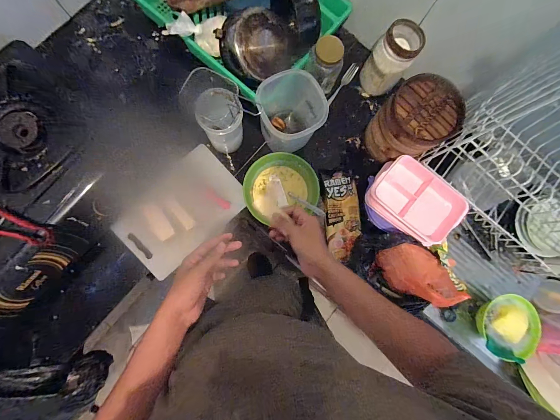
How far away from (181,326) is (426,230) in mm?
573

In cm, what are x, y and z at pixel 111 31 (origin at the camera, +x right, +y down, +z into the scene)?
(-43.5, -46.3, 72.2)

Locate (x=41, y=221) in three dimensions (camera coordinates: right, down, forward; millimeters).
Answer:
(-478, 24, 558)

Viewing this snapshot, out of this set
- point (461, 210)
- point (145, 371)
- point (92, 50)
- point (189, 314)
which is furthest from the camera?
point (92, 50)

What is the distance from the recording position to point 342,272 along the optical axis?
0.64 m

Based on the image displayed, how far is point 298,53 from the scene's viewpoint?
0.65 m

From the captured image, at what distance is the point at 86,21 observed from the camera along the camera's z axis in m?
0.72

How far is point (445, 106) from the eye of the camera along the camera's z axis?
56.2 centimetres

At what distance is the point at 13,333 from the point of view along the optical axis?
1.859 feet

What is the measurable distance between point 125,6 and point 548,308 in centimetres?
136.6

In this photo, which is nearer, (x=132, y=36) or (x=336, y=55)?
(x=336, y=55)

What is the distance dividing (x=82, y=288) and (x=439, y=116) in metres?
0.88

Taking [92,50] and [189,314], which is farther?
[92,50]

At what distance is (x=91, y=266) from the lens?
643 millimetres

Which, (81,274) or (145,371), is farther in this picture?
(81,274)

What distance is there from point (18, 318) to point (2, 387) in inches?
5.88

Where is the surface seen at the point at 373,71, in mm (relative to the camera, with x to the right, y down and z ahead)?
(235, -345, 671)

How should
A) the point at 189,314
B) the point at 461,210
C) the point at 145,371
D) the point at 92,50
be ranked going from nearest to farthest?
the point at 145,371 → the point at 189,314 → the point at 461,210 → the point at 92,50

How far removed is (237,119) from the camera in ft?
1.82

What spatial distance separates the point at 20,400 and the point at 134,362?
0.42 m

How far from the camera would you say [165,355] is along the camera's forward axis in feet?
1.31

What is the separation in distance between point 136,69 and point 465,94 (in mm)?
828

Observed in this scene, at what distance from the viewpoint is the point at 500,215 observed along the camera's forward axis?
2.173 feet
